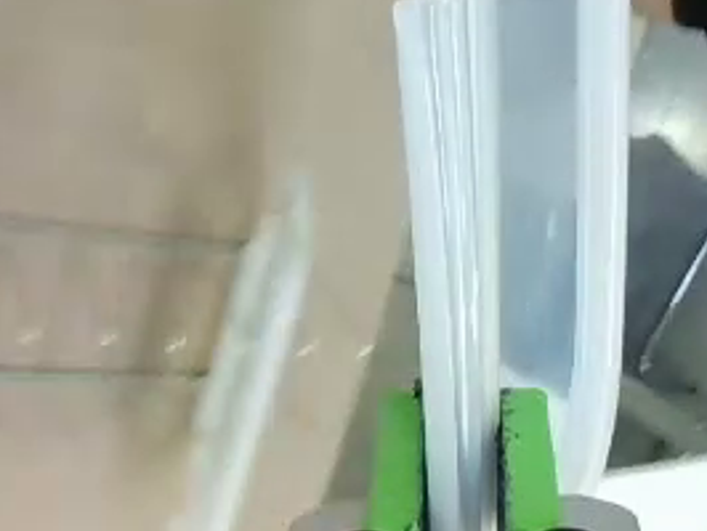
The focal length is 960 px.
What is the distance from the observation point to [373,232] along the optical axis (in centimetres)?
61.5

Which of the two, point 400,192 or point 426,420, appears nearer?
point 426,420

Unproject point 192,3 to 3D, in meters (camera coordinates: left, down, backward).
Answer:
(0.087, -0.138, -0.496)

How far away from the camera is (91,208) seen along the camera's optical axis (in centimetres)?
51.4

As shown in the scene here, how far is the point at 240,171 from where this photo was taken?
1.806 ft

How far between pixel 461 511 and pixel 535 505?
0.014 meters

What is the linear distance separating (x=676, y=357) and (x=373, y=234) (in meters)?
1.986

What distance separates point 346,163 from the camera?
583 mm

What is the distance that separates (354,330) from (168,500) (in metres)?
0.169

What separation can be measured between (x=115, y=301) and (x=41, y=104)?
0.125m

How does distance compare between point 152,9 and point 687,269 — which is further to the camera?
point 687,269

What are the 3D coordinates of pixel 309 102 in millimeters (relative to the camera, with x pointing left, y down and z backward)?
(26, -95, -554)

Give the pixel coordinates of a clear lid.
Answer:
(516, 160)

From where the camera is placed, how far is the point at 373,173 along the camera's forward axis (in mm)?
597

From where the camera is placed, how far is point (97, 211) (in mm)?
517

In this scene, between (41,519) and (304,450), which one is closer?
(41,519)

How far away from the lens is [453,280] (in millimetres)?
122

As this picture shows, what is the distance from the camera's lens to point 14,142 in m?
0.478
